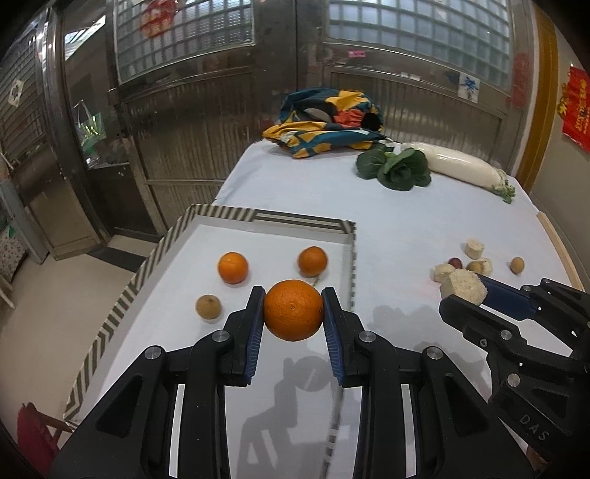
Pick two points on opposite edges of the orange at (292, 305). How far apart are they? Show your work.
Actual size ~ 3.1 cm
Edge pixels: (291, 279), (295, 341)
Apparent size = sqrt((295 - 291)**2 + (341 - 279)**2) = 62 px
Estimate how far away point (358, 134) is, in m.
0.472
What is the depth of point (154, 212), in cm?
106.2
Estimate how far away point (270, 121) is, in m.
0.659
